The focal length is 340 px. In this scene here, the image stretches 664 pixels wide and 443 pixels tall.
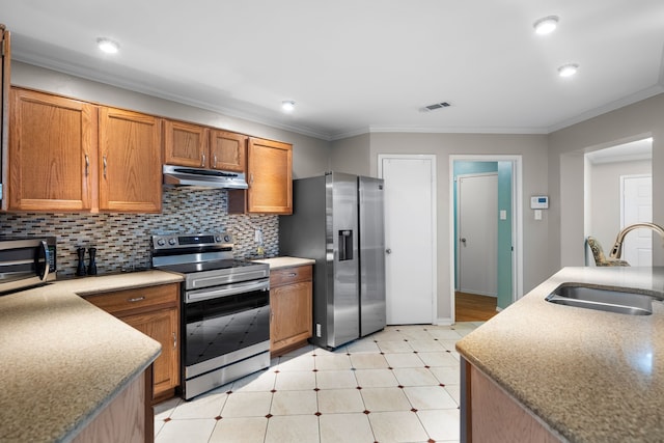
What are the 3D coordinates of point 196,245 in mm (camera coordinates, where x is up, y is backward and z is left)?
(-218, -3066, 1238)

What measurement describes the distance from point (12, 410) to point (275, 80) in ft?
8.31

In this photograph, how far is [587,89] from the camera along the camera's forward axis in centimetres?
291

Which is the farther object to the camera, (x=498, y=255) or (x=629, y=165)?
(x=629, y=165)

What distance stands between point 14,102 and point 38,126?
0.54 feet

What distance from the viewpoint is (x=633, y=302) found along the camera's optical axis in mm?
1748

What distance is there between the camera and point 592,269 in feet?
8.25

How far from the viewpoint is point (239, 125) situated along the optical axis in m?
3.38

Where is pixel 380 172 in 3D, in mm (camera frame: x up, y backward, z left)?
(578, -3975, -572)

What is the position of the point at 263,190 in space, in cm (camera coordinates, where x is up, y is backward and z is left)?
(31, -337, 69)

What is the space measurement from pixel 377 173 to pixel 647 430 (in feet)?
11.5

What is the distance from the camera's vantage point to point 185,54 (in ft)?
7.44

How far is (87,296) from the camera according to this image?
202 cm

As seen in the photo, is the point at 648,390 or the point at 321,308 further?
the point at 321,308

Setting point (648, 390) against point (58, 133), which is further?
point (58, 133)

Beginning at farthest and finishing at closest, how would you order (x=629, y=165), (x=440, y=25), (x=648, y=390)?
(x=629, y=165)
(x=440, y=25)
(x=648, y=390)

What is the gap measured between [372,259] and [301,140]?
167 cm

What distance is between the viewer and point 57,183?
2.19m

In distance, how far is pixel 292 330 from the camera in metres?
3.26

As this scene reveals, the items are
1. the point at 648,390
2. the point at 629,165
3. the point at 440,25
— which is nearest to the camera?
the point at 648,390

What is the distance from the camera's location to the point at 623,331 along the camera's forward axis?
3.79ft

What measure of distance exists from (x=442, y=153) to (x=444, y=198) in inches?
21.6

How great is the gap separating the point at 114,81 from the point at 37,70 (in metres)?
0.44
